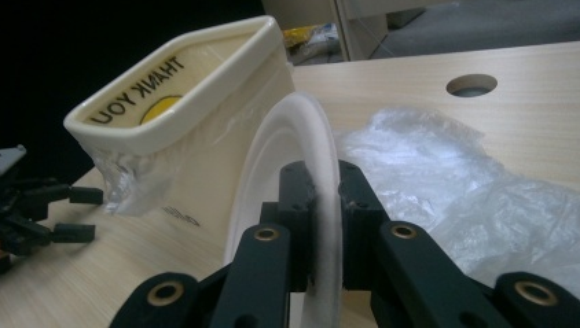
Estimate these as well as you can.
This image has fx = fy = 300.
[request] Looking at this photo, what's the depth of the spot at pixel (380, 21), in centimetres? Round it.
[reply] 197 centimetres.
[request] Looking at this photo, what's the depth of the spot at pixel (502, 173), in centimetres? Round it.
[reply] It's roughly 19 centimetres from the lens.
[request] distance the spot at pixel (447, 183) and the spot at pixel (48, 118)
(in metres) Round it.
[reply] It's about 1.30 metres.
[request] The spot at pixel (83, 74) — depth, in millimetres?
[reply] Roughly 1105 millimetres.
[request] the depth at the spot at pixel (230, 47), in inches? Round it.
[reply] Approximately 12 inches.
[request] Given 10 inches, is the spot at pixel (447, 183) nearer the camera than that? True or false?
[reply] True.
